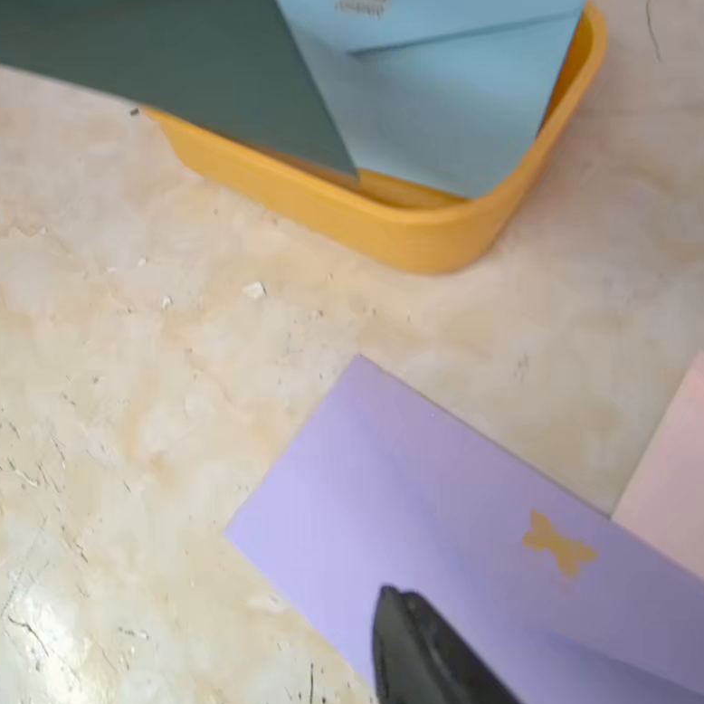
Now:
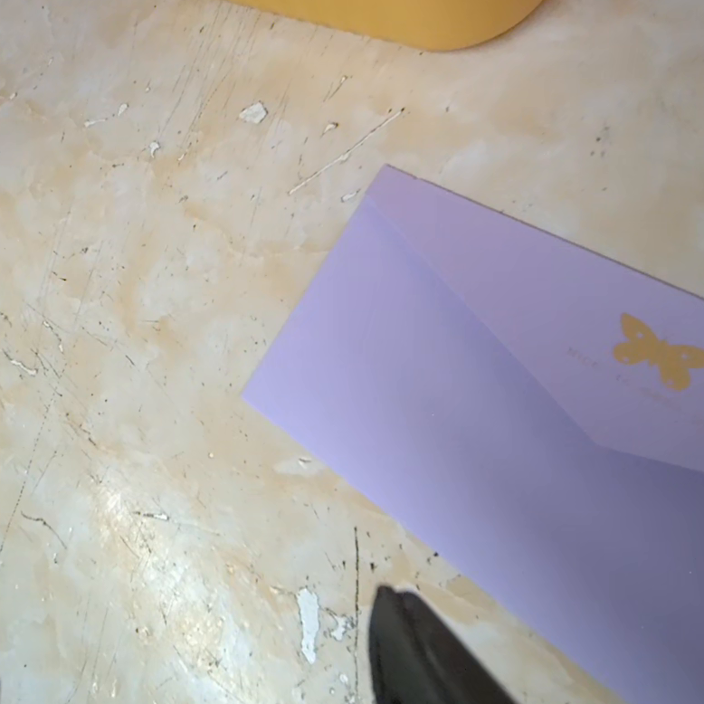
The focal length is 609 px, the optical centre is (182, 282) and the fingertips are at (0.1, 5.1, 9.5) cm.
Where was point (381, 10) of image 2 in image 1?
[364, 233]
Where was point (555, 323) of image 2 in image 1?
[482, 507]
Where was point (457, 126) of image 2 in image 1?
[415, 333]
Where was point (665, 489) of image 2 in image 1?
[559, 657]
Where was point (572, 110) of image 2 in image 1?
[502, 339]
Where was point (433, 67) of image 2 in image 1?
[400, 283]
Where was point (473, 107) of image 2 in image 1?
[429, 321]
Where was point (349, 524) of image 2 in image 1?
[307, 660]
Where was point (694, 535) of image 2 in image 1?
[578, 698]
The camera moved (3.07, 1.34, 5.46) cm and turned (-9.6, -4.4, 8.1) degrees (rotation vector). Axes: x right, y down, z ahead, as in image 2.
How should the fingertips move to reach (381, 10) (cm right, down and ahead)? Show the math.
In image 1: (364, 233)
Lens distortion: small, but non-square pixels can throw off triangulation
Estimated depth ≈ 24.6 cm
Right of the camera ≈ 8.0 cm
Down from the camera ≈ -10.2 cm
From the fingertips = (right, down, depth) - fingertips = (8.0, -10.2, 24.6) - (0.1, 5.1, 9.5) = (7.9, -15.3, 15.1) cm
Is that point where the fingertips would close? no
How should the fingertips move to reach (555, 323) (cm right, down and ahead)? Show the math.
In image 1: (482, 507)
Lens distortion: small, but non-square pixels can throw off triangulation
Estimated depth ≈ 21.2 cm
Right of the camera = (x - centre x) × depth / focal length = (555 - 182) × 21.2 / 609 = 13.0 cm
Down from the camera = (y - centre y) × depth / focal length = (323 - 282) × 21.2 / 609 = 1.4 cm
From the fingertips = (right, down, depth) - fingertips = (13.0, 1.4, 21.2) - (0.1, 5.1, 9.5) = (12.9, -3.7, 11.7) cm
Is that point where the fingertips would close? no
